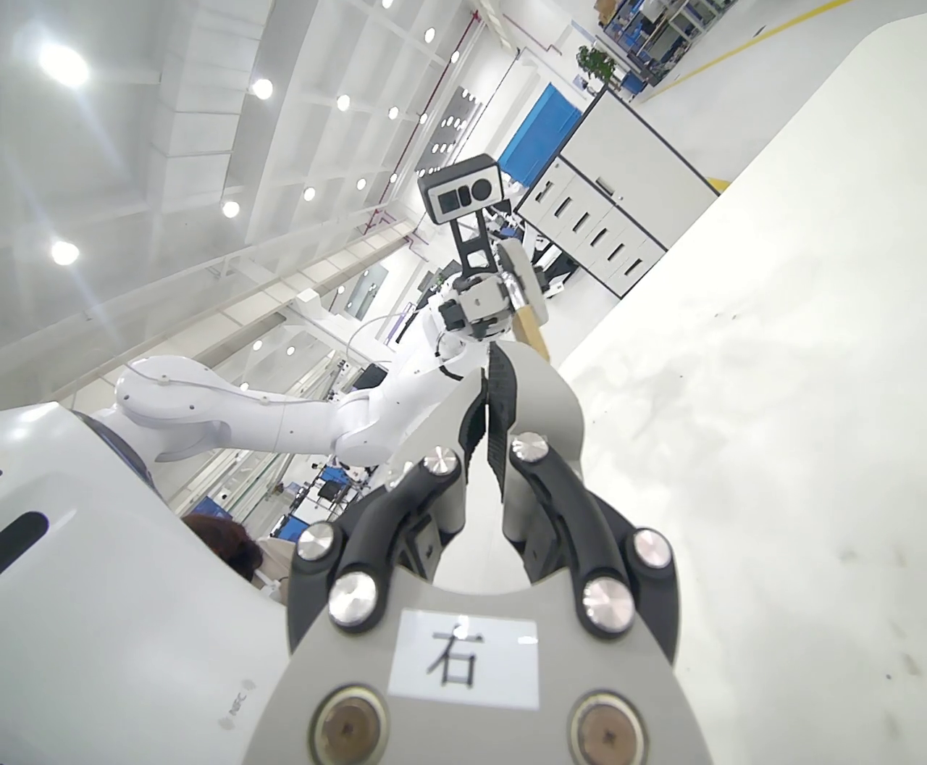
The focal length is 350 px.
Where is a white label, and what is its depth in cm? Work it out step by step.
Position in the image: (449, 657)
Endpoints: (394, 652), (538, 666)
Size in the image = √((538 − 394)² + (666 − 652)²) = 145 px
True size ≈ 2.1 cm
Distance from the camera = focal length × true size / size in the image = 350 × 2.1 / 145 = 5.1 cm
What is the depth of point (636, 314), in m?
0.481
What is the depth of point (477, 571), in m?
0.471
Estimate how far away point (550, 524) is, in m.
0.076
